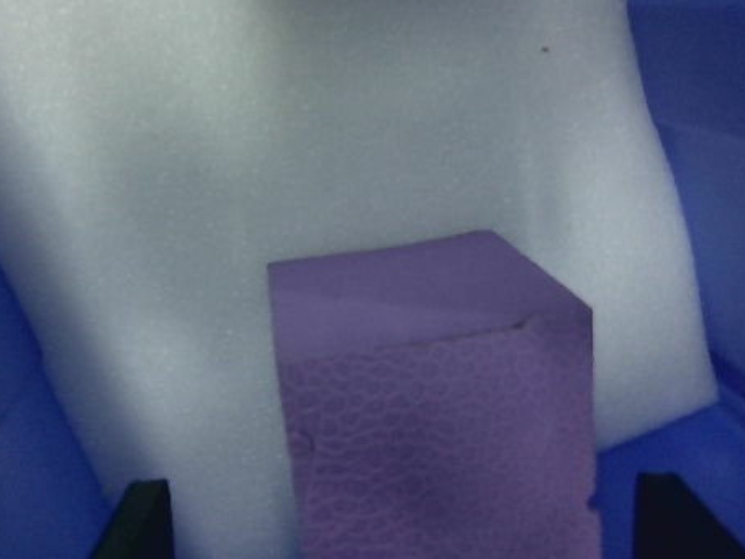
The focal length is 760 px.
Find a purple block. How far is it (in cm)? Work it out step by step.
Location: (434, 359)
Edges: (289, 444), (591, 403)
Span in the image = √((591 - 289)² + (444 - 403)²) = 305 px
Physical span ≈ 6.2 cm
Distance from the camera = focal length · physical span / span in the image = 760 · 6.2 / 305 = 15.4 cm
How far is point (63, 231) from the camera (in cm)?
18.8
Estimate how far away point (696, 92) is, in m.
0.179
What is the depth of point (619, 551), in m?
0.200
